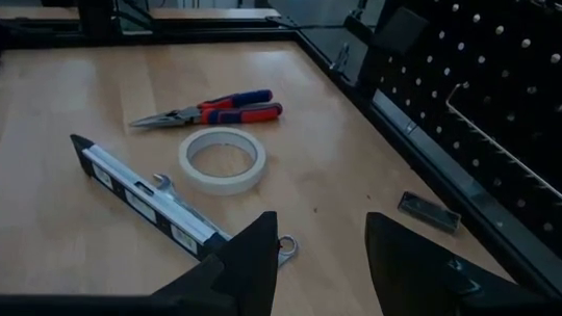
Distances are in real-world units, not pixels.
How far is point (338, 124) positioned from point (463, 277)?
0.450m

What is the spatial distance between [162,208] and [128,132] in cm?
17.2

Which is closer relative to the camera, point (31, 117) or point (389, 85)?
point (31, 117)

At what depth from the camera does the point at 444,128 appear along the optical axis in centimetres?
41.9

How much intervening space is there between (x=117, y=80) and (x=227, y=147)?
8.62 inches

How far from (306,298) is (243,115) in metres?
0.261

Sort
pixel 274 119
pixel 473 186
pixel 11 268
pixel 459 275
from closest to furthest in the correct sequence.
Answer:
pixel 459 275
pixel 11 268
pixel 473 186
pixel 274 119

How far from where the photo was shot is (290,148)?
446mm

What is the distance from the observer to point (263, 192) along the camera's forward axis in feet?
1.245

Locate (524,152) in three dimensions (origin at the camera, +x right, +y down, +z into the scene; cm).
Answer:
(24.7, -0.6, 33.6)

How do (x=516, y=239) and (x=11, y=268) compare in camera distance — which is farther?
(x=516, y=239)

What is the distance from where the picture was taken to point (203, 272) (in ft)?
0.218

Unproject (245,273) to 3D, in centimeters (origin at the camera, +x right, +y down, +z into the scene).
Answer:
(-0.7, 2.3, 6.5)

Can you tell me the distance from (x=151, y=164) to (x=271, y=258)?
1.103 ft

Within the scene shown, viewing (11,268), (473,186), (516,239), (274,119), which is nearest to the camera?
(11,268)

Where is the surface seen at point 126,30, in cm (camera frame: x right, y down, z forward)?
(-27.3, -22.5, 60.5)

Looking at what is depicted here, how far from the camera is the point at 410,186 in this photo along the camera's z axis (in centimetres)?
42.3

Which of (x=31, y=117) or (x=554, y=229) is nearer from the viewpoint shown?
(x=554, y=229)

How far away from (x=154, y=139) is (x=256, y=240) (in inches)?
14.68

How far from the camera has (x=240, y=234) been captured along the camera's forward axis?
88 mm

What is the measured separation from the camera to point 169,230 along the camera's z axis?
1.013 feet

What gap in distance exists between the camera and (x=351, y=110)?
0.541 meters

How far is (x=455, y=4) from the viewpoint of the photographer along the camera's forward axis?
38.9 cm
